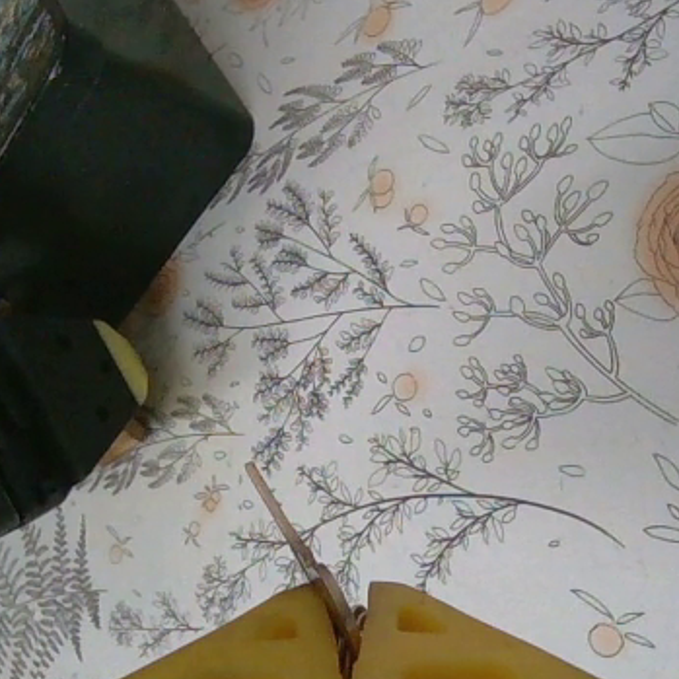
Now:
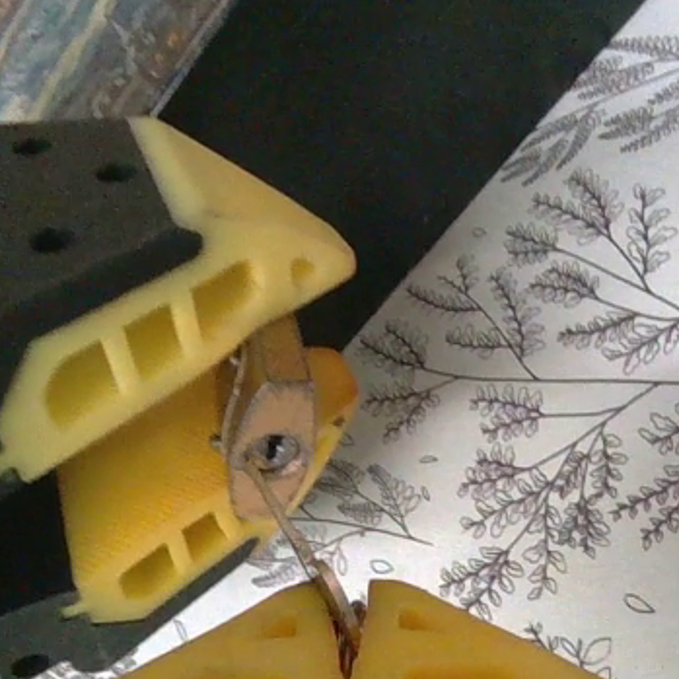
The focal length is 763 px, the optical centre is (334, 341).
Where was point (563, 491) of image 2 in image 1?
[304, 386]
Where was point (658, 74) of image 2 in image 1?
[322, 112]
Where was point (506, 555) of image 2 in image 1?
[282, 430]
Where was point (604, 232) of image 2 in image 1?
[306, 222]
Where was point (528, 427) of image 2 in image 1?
[283, 352]
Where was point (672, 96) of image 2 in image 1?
[331, 127]
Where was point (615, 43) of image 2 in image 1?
[298, 90]
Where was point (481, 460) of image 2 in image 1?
[262, 377]
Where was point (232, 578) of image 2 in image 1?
[136, 488]
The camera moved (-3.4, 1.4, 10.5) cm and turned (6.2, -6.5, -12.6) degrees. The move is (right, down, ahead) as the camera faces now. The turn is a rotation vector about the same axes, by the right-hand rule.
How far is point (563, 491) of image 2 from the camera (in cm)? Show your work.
Same point in image 1: (304, 386)
Lens distortion: small
With the camera's turn undone = (304, 386) rotated by (-6.2, 6.5, 12.6) degrees = (372, 471)
Shift in x = 372 − 563 = -191 px
Pixels from centre = 372 − 334 = 38 px
Depth = (focal length × move right − pixels from centre × move ahead) / shift = (763 × (-3.4) − 38 × 10.5) / (-191) = (-2594.2 − 399) / (-191) = -2993.2 / (-191) = 15.7 cm
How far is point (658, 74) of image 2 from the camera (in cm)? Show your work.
Same point in image 1: (322, 112)
Lens distortion: small
With the camera's turn undone = (322, 112) rotated by (-6.2, 6.5, 12.6) degrees = (448, 210)
Shift in x = 448 − 658 = -210 px
Pixels from centre = 448 − 334 = 114 px
Depth = (focal length × move right − pixels from centre × move ahead) / shift = (763 × (-3.4) − 114 × 10.5) / (-210) = (-2594.2 − 1197) / (-210) = -3791.2 / (-210) = 18.1 cm
